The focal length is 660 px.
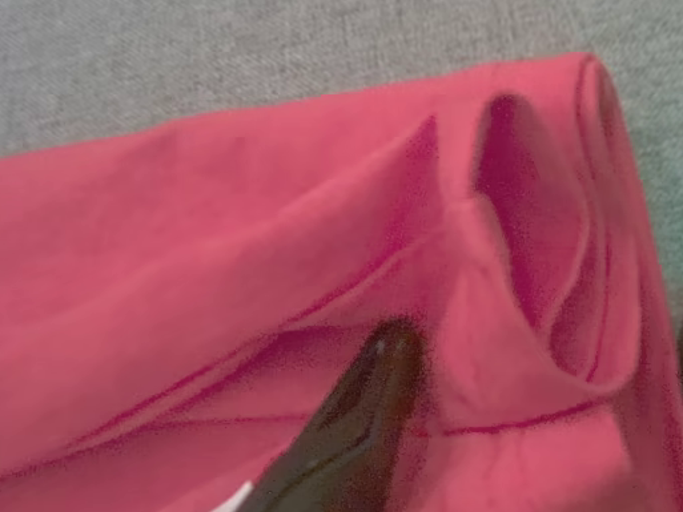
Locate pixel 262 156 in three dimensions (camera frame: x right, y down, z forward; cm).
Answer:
(-1.2, -1.7, 11.9)

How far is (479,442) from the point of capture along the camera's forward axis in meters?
0.092

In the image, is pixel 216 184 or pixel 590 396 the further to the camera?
pixel 216 184

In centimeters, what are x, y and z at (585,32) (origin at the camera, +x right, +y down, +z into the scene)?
(4.2, -4.0, 11.0)

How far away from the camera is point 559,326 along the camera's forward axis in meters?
0.092

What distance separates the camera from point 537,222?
0.305 feet

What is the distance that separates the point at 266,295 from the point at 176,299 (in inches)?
0.55

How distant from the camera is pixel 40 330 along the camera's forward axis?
121 millimetres

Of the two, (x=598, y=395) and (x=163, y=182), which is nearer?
(x=598, y=395)

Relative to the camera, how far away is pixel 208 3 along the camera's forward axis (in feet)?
0.476

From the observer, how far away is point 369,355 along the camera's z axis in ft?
0.323

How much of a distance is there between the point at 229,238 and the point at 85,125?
54 mm

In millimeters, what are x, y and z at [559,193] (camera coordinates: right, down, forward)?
(31, -9, 91)

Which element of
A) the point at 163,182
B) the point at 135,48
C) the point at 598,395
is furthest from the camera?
the point at 135,48

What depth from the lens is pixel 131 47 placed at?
0.149m

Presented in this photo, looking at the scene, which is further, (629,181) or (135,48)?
(135,48)

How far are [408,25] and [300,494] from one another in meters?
0.086

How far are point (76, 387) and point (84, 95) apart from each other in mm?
63

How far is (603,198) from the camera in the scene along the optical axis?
0.091 m

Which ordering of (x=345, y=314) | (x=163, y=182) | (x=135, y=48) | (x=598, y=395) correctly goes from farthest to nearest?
(x=135, y=48) → (x=163, y=182) → (x=345, y=314) → (x=598, y=395)

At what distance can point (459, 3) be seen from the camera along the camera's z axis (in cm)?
12.2

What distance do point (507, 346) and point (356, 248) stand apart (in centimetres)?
2.9

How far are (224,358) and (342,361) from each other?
18 mm
